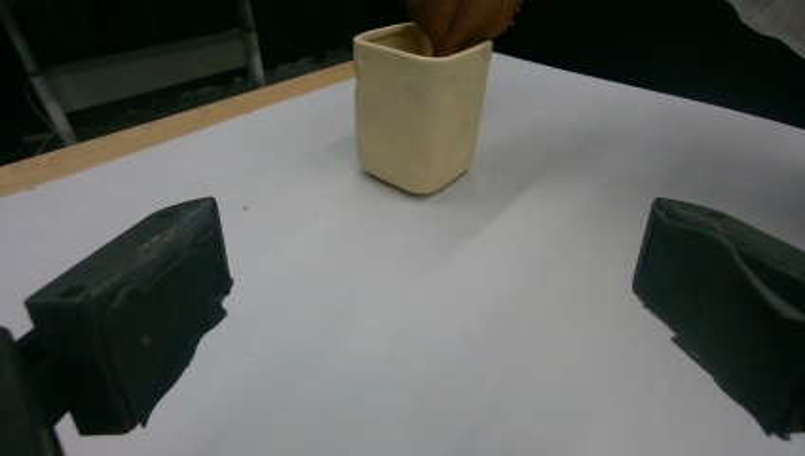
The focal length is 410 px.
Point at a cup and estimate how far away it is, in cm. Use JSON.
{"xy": [418, 114], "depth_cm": 28.5}
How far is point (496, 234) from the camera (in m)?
0.30
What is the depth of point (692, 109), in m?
0.49
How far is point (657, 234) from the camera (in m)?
0.08
